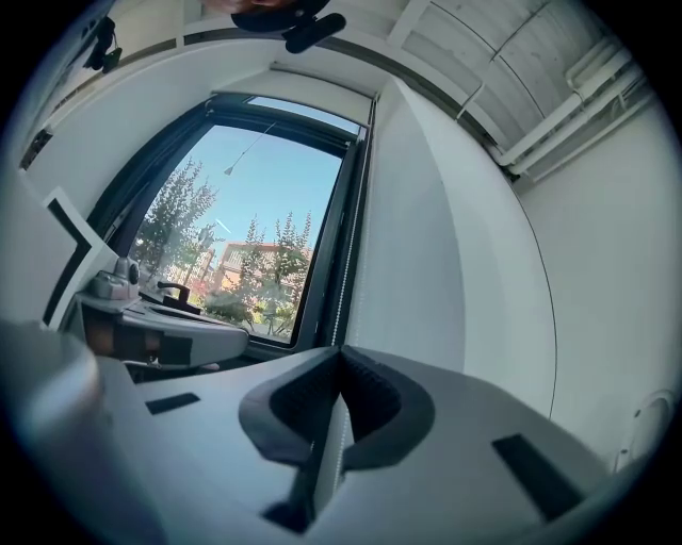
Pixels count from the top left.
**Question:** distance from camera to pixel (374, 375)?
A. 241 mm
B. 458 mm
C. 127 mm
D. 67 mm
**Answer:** D

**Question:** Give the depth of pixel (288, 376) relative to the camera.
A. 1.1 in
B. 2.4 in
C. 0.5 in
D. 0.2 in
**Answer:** B

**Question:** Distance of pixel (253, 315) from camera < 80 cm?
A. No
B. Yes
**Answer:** B

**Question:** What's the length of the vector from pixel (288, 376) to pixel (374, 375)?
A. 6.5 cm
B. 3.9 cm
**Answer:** B

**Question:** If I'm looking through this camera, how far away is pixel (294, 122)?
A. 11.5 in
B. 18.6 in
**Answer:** B

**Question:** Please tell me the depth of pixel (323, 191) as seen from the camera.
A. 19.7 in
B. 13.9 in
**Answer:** A

